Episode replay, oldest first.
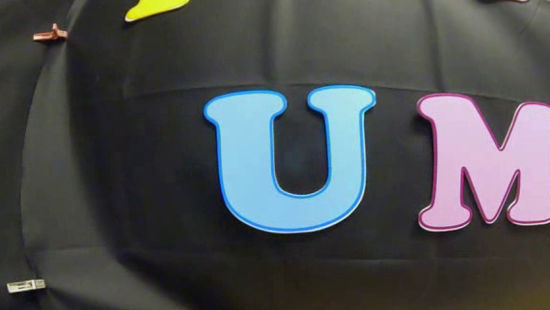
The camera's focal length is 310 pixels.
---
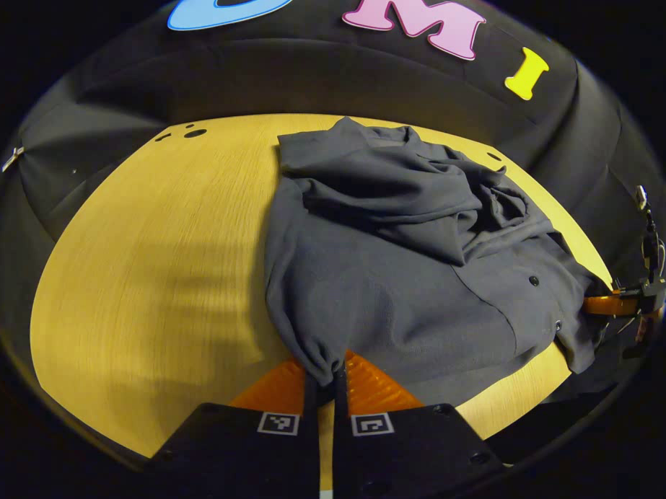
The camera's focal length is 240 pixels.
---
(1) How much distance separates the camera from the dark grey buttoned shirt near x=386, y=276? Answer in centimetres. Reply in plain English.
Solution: Looks like 18.3cm.
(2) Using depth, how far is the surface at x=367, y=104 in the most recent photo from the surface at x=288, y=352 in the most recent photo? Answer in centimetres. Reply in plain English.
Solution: Straight line: 64.4cm.
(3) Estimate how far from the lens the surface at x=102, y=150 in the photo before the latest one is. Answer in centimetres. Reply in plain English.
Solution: Its depth is about 67.3cm.
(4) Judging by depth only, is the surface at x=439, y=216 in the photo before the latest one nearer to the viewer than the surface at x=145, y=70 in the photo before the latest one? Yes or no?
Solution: yes
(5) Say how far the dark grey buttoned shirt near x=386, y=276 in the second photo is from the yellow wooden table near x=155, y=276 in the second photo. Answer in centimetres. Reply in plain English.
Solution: Around 20.6cm, point to point.
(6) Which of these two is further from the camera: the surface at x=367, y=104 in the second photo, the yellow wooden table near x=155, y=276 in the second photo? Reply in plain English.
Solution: The surface at x=367, y=104 in the second photo, I'd say.
